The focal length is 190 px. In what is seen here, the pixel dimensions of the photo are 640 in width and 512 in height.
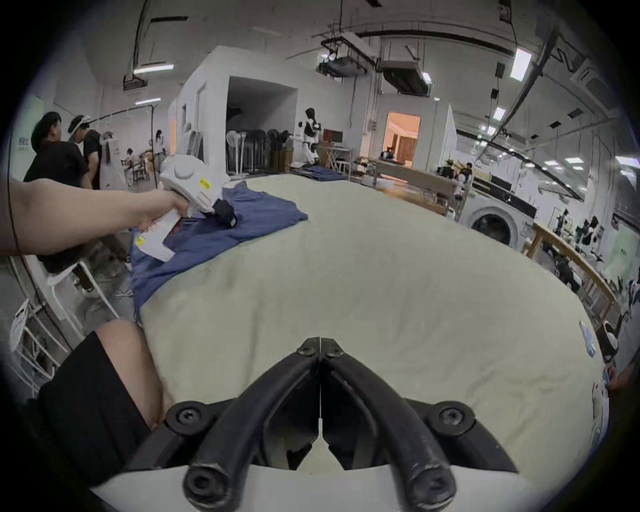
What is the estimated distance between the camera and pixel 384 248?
0.436 m

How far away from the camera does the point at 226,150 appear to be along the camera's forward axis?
342.2 centimetres

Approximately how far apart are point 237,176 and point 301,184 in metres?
3.611

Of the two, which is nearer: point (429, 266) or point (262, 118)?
point (429, 266)

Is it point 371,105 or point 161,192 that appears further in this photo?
point 371,105

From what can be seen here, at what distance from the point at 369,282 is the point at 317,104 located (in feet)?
19.132

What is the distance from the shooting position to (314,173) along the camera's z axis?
103.3cm

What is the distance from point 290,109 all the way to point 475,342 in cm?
562.4

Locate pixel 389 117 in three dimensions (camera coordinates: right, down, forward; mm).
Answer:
(2336, -4637, 4961)

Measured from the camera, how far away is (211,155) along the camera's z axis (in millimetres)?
3109

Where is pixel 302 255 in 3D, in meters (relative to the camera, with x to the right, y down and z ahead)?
(-0.034, -0.001, 0.371)

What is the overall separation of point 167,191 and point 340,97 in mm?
6572

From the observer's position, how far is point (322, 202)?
677mm

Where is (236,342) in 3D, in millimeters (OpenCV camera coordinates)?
(-101, 105, 200)

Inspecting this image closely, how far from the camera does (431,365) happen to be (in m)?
0.191

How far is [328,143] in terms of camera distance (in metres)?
4.749

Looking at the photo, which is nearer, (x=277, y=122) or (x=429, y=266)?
(x=429, y=266)

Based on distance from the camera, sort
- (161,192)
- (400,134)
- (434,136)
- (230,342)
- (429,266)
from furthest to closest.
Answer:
(400,134)
(434,136)
(429,266)
(161,192)
(230,342)

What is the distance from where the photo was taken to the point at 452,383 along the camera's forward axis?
165 millimetres

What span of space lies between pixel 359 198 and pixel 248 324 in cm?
72.4

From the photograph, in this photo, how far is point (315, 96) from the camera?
4.056 m

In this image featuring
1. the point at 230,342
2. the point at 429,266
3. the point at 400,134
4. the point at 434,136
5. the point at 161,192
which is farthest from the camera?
the point at 400,134

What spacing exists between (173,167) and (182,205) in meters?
0.074
